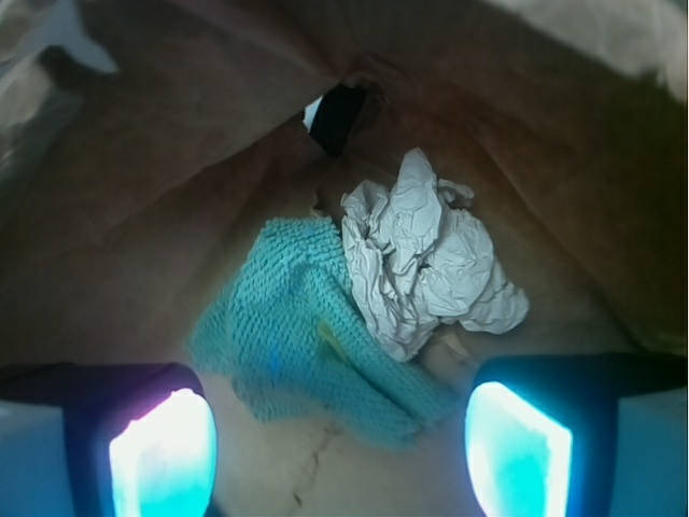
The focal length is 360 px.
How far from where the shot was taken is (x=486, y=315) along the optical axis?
107mm

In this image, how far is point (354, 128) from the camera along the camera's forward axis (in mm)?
141

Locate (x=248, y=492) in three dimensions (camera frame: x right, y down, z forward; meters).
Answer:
(-0.030, 0.086, 0.130)

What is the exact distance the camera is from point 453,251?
10.5cm

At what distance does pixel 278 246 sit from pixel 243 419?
0.071 m

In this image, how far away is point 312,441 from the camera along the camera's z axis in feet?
0.433

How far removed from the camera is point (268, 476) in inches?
5.14

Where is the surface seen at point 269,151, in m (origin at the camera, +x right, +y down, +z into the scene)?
(-0.023, -0.045, 0.141)

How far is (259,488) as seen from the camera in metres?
0.130

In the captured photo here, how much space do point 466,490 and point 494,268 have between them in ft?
0.269

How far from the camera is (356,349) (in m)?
0.117

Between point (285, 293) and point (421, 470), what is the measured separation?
0.081 meters

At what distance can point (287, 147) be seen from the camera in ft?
0.469

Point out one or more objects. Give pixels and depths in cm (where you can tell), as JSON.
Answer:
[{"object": "teal cloth", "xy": [306, 327], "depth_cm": 11.9}, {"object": "white paper", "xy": [426, 269]}]

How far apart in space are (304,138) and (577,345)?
0.131 metres
